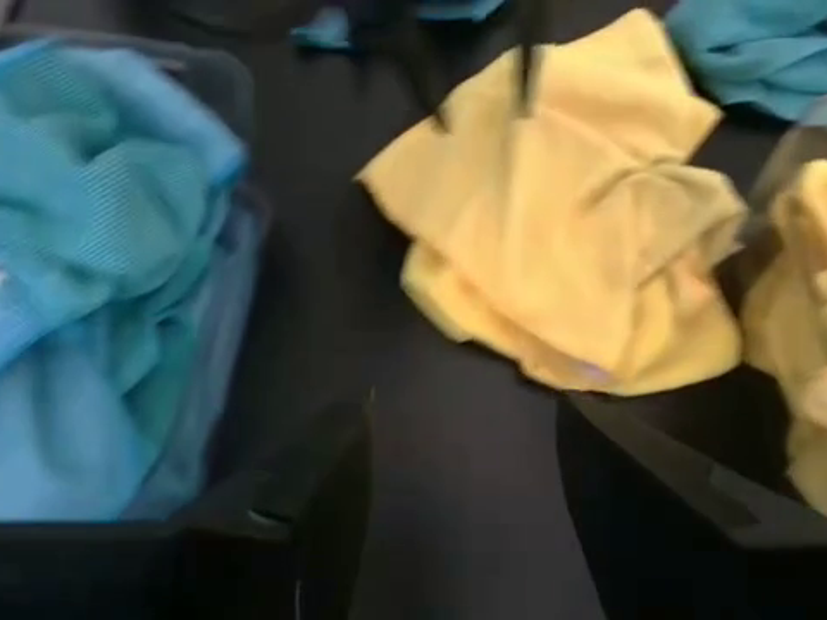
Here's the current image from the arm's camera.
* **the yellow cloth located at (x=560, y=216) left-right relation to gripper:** right
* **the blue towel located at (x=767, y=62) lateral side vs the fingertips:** right
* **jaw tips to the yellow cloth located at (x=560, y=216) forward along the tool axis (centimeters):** 24
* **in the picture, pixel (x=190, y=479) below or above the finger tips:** below
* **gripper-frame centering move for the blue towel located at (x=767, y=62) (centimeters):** right 23, up 8
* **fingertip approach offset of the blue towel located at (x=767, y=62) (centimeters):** 33
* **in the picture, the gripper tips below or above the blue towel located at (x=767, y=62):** below
